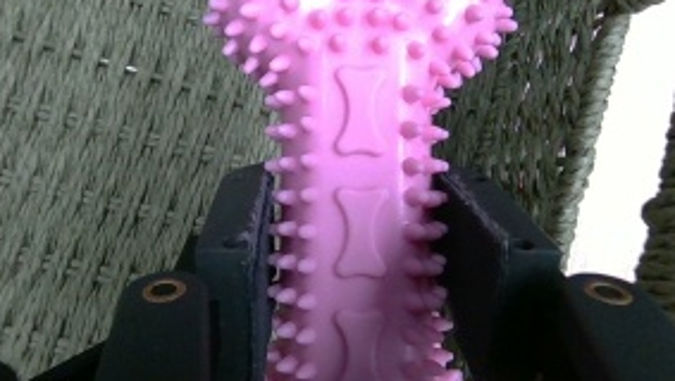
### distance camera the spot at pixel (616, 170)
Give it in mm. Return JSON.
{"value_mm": 222}

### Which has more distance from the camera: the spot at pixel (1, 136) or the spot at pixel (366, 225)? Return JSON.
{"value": "spot at pixel (1, 136)"}

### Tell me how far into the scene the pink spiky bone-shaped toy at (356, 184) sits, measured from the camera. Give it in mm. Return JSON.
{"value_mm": 74}

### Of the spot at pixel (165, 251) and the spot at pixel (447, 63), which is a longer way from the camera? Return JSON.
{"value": "spot at pixel (165, 251)"}

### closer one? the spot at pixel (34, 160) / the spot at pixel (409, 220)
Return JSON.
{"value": "spot at pixel (409, 220)"}

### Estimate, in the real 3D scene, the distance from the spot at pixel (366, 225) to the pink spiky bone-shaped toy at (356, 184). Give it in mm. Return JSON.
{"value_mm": 6}

